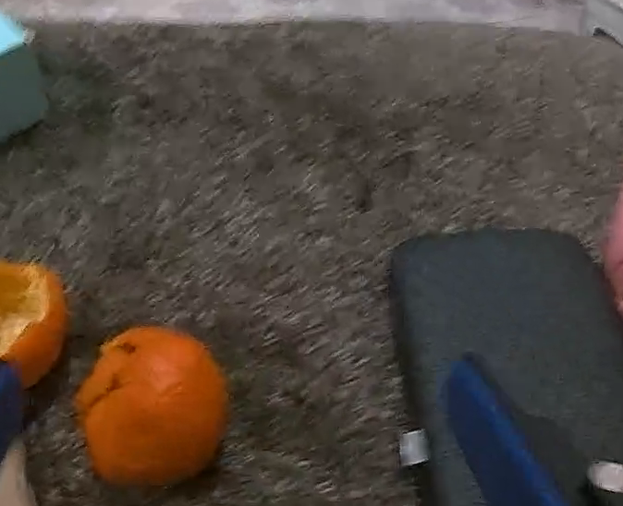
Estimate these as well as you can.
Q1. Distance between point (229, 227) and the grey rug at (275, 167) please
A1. 38 millimetres.

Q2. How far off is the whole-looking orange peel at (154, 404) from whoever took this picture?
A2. 132 millimetres.

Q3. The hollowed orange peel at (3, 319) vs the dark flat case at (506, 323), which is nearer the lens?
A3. The hollowed orange peel.

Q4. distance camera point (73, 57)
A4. 276 millimetres.

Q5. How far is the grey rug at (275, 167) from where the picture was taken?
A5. 236 millimetres.

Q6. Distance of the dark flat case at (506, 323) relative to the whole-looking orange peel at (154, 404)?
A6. 109 millimetres.

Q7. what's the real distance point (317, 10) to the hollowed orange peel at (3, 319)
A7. 1716 millimetres.

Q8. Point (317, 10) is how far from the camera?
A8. 1676 millimetres.

